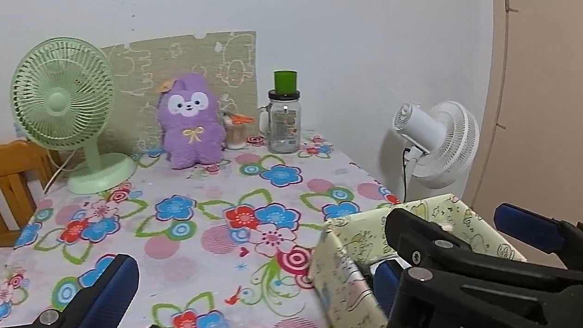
Could you tell me the width of the purple plush toy?
(A) 126 mm (B) 530 mm (C) 259 mm (D) 1088 mm
A
the purple plush toy vs the green fan, which is further away
(A) the purple plush toy (B) the green fan
A
